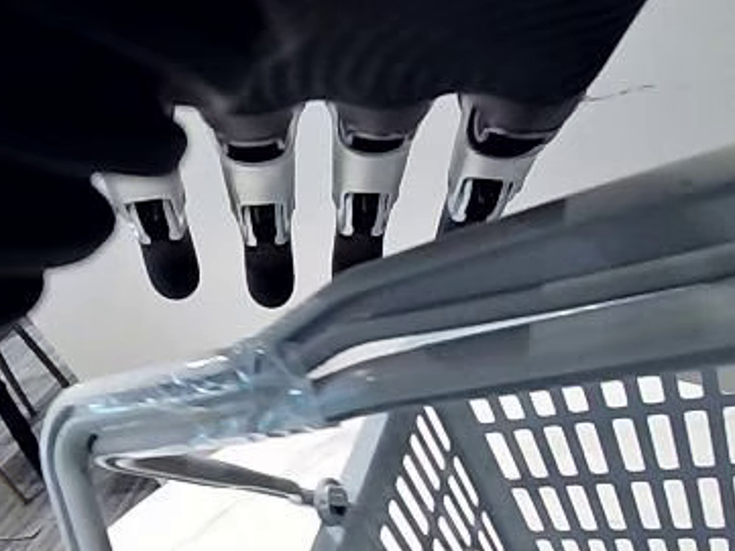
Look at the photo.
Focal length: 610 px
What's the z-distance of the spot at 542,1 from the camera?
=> 76 millimeters
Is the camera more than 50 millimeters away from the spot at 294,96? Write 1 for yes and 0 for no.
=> 1
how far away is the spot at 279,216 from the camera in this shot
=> 159 millimeters
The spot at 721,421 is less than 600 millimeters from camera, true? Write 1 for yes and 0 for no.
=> 1
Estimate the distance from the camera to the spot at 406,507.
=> 264 millimeters
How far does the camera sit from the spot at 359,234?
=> 172 millimeters
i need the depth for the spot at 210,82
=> 68 millimeters
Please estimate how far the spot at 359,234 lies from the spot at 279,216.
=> 24 millimeters
